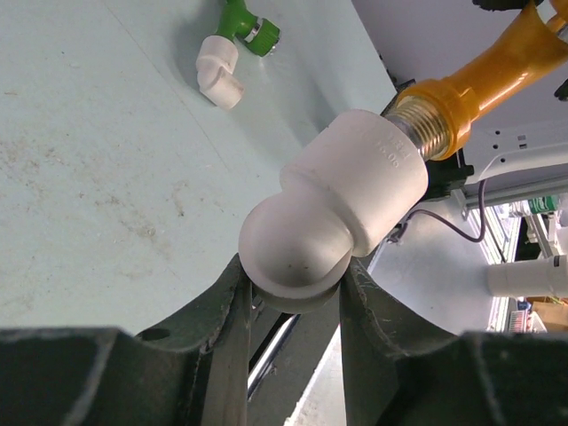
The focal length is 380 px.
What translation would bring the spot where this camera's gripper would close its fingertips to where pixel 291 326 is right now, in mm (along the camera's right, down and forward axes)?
(3, 106, 268)

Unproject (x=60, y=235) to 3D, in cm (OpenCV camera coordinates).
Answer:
(-16.3, 1.7, 28.8)

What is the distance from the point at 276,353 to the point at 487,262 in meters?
0.676

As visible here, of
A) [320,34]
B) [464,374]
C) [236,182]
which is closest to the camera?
[464,374]

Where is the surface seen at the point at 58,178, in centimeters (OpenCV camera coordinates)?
(-16.9, -2.6, 29.4)

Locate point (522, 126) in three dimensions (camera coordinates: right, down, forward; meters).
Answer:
(0.284, -0.103, 0.436)

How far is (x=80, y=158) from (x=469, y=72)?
0.934 ft

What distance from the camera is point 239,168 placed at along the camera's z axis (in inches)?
16.31

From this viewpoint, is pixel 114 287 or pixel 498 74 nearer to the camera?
pixel 498 74

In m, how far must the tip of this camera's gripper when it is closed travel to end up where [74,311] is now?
0.215

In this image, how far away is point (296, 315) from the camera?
1.394ft

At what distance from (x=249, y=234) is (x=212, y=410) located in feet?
0.154

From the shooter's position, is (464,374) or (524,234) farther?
(524,234)

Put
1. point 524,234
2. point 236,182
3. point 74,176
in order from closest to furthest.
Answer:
point 74,176 → point 236,182 → point 524,234

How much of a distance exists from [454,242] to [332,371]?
0.440 m

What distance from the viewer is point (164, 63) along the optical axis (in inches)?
14.78

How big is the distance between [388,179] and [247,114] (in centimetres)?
35.5

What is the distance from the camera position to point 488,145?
44.5 centimetres

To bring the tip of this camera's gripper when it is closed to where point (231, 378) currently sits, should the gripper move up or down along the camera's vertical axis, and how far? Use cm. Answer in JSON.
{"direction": "down", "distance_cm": 2.1}

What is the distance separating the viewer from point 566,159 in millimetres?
421

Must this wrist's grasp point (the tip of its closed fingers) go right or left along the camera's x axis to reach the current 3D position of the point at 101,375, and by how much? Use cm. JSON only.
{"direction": "left", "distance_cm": 2.5}

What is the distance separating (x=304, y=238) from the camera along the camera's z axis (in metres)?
0.100

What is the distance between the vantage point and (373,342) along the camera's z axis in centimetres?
7.6

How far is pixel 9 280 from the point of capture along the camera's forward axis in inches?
10.35

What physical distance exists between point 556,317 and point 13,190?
433.6 centimetres

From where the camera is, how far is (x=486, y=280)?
0.839m
